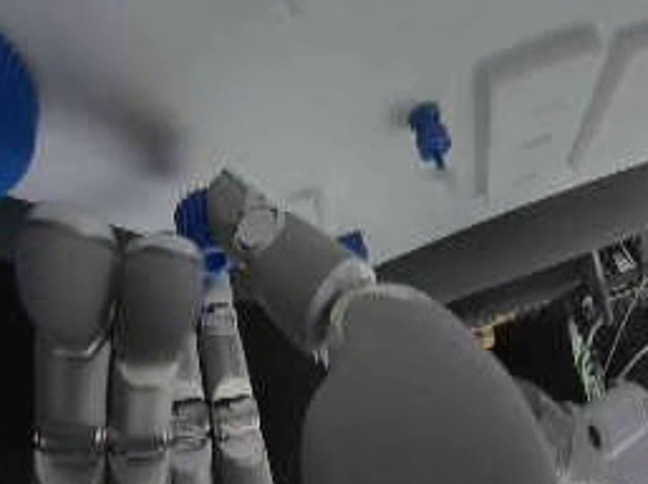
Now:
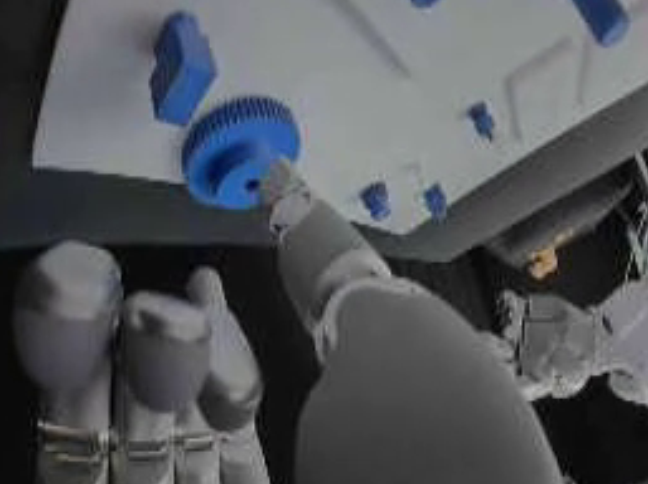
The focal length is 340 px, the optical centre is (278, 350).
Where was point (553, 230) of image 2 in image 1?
[495, 308]
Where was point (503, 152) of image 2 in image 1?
[455, 204]
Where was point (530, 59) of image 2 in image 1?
[525, 43]
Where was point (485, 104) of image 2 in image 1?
[438, 108]
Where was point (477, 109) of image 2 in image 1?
[424, 114]
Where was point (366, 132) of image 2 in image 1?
[205, 108]
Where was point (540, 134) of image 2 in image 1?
[512, 192]
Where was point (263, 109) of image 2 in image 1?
out of view
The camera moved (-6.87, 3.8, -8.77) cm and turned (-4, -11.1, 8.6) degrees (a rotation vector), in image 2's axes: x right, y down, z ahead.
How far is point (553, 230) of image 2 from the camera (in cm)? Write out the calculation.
Match in image 1: (495, 308)
Lens distortion: too large to triangulate
Estimated depth: about 103.0 cm
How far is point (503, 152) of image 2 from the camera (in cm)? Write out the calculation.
Match in image 1: (455, 204)
Lens distortion: too large to triangulate
Estimated depth: about 26.6 cm
